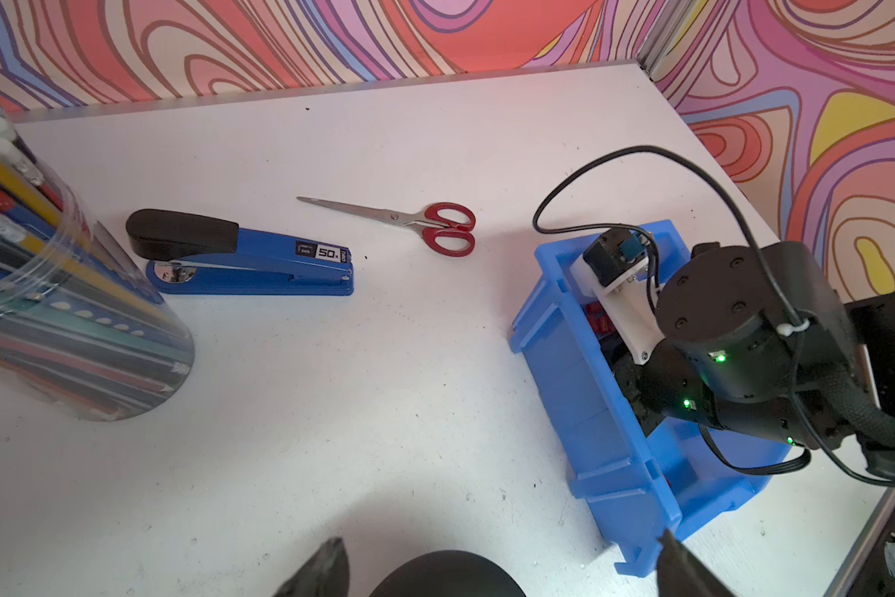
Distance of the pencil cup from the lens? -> Around 7.4 inches.
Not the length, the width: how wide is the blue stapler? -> Around 2.2 inches.
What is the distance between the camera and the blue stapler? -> Around 11.5 inches.
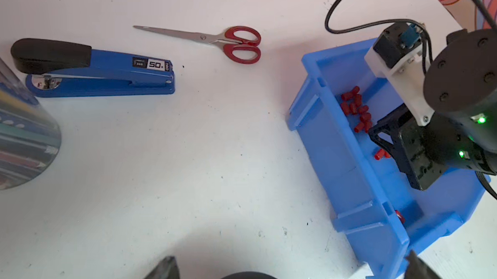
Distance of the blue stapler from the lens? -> Around 11.6 inches.
